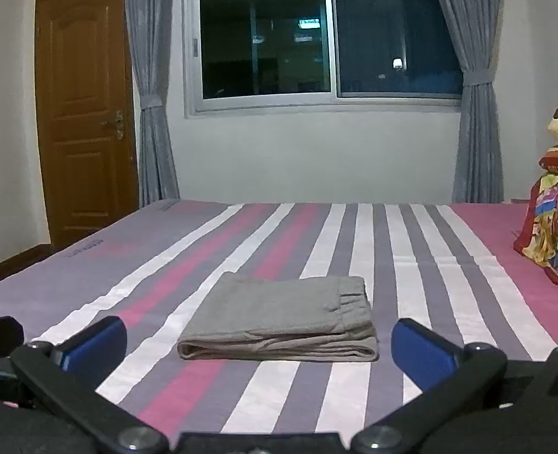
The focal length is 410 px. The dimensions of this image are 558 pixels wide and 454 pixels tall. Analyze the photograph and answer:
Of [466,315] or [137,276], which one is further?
[137,276]

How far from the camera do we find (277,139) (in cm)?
222.5

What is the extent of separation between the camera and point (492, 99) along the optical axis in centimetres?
191.0

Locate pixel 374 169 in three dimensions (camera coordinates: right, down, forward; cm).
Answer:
(53.0, -31.9, 217.8)

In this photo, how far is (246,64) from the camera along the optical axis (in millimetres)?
2227

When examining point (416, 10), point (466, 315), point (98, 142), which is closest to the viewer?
point (466, 315)

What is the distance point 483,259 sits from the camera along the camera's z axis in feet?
2.920

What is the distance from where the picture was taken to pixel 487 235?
107.0 cm

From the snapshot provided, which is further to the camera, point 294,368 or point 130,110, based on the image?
point 130,110

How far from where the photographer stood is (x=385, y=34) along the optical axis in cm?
205.4

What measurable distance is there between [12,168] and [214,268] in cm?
223.3

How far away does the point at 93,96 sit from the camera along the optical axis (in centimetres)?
230.8

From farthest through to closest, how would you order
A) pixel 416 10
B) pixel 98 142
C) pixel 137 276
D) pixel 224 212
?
1. pixel 98 142
2. pixel 416 10
3. pixel 224 212
4. pixel 137 276

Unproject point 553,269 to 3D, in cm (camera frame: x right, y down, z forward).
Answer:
(63.5, 9.6, 77.3)

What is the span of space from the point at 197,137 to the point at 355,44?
3.484 ft

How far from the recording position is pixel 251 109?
2239 millimetres

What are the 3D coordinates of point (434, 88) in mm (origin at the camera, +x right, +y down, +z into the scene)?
(882, -784, 2076)

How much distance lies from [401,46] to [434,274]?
66.98 inches

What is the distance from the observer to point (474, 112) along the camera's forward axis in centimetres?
192.9

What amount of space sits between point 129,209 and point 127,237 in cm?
135.9

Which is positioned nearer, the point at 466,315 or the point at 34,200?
the point at 466,315

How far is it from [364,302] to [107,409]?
0.592 meters

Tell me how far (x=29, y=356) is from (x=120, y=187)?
2549mm
